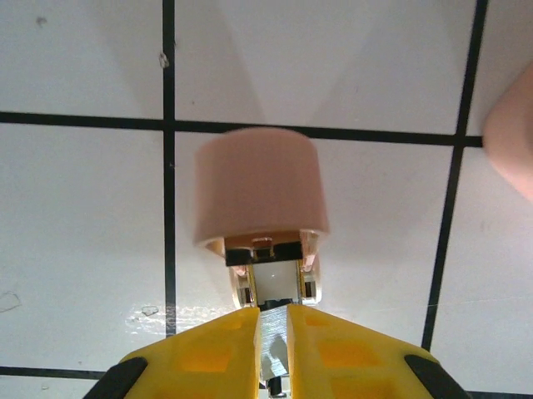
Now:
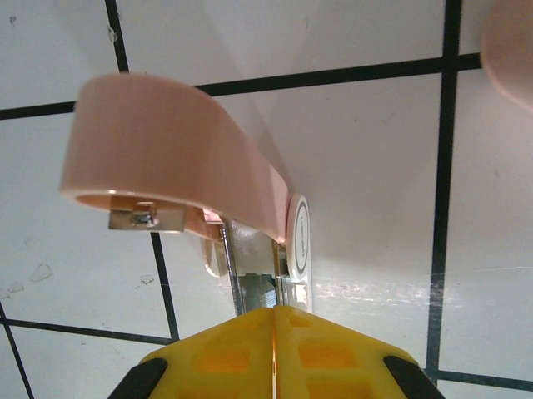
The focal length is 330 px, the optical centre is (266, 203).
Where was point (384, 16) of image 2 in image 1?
[417, 96]
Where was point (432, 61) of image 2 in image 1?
[447, 136]
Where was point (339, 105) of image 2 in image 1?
[373, 160]
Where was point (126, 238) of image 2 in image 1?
[133, 266]
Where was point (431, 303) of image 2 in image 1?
[425, 328]
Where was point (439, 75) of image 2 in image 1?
[451, 147]
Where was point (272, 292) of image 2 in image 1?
hidden
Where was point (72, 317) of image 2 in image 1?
[37, 357]
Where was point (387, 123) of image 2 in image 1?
[409, 179]
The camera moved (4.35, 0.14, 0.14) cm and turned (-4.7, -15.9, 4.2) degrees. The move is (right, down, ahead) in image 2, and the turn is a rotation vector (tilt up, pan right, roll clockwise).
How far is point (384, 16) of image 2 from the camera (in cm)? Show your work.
Same point in image 1: (417, 96)
Lens distortion: small
Without the rotation = (417, 96) rotated by (4.7, 15.9, -4.2) degrees = (544, 23)
Shift in x = 544 − 384 = 160 px
Pixels from centre = 544 − 266 = 278 px
Depth = (focal length × move right − pixels from centre × move ahead) ÷ shift = (330 × 4.35 − 278 × 0.14) ÷ 160 = (1435.5 − 38.92) ÷ 160 = 1396.58 ÷ 160 = 8.7 cm
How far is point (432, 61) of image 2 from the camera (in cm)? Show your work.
Same point in image 1: (447, 136)
Lens distortion: small
Without the rotation = (447, 136) rotated by (4.7, 15.9, -4.2) degrees = (591, 67)
Shift in x = 591 − 432 = 159 px
Pixels from centre = 591 − 266 = 325 px
Depth = (focal length × move right − pixels from centre × move ahead) ÷ shift = (330 × 4.35 − 325 × 0.14) ÷ 159 = (1435.5 − 45.5) ÷ 159 = 1390 ÷ 159 = 8.7 cm
